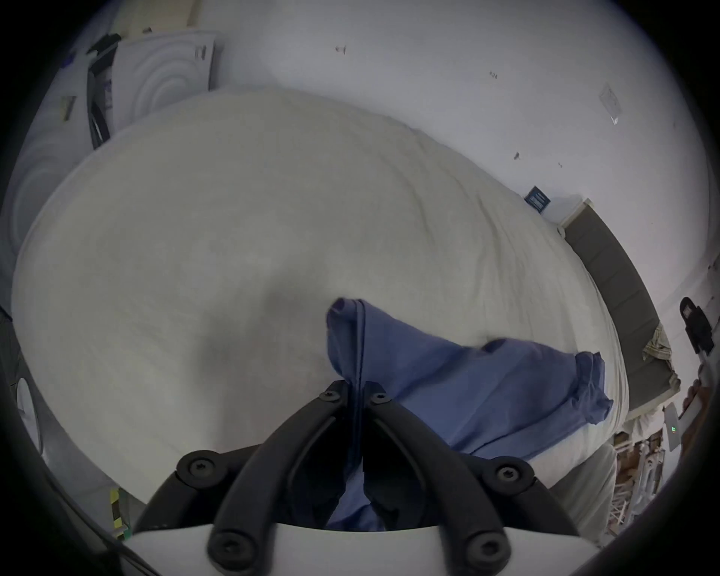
Input: Find the depth of pixel [301, 361].
Options: 71 millimetres | 314 millimetres | 34 millimetres | 149 millimetres
Output: 149 millimetres
Input: Depth reading at pixel [319, 200]?
Options: 121 millimetres | 172 millimetres | 246 millimetres
Output: 246 millimetres
Input: Guess how far pixel [420, 226] is from the lens.
Options: 289 millimetres | 617 millimetres | 2805 millimetres | 1315 millimetres
Output: 289 millimetres
